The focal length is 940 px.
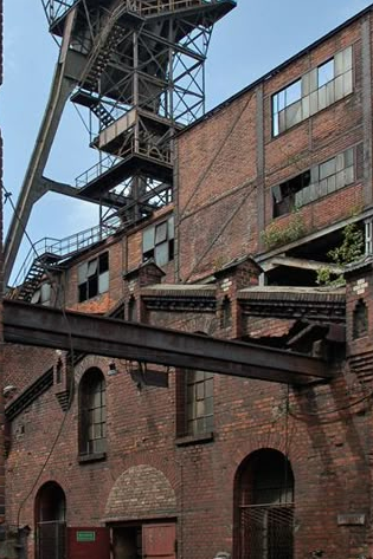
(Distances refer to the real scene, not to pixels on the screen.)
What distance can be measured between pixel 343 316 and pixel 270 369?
1.50 meters

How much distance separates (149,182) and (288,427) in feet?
81.6

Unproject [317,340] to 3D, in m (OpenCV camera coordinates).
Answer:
(2.08, 0.97, 14.96)

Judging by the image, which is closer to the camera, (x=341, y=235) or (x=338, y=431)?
(x=338, y=431)

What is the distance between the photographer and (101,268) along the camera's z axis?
37314mm

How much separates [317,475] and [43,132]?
91.3 feet

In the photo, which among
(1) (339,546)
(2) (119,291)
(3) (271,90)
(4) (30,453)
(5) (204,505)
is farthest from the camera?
(2) (119,291)

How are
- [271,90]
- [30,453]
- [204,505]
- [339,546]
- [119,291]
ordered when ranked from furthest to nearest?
1. [119,291]
2. [271,90]
3. [30,453]
4. [204,505]
5. [339,546]

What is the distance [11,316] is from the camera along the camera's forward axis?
10.4 meters

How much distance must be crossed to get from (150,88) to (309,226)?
16.4 metres

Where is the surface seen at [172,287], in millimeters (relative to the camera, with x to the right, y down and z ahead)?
(-287, 166, 18877)

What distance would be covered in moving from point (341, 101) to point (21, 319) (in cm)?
1615

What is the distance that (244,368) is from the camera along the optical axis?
14.2 metres

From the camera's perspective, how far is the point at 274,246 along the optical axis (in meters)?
25.9

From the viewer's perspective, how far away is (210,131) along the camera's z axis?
29.8 meters

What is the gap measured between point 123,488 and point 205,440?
2.84 m

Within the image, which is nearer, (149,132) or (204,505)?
(204,505)

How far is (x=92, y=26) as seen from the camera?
39.8 metres

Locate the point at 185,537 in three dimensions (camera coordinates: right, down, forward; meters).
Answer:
(-0.03, 4.77, 17.47)

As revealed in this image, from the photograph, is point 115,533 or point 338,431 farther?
point 115,533

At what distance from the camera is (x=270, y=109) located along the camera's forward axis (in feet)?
89.0

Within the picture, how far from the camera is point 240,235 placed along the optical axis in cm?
2753

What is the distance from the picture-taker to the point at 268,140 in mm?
27047
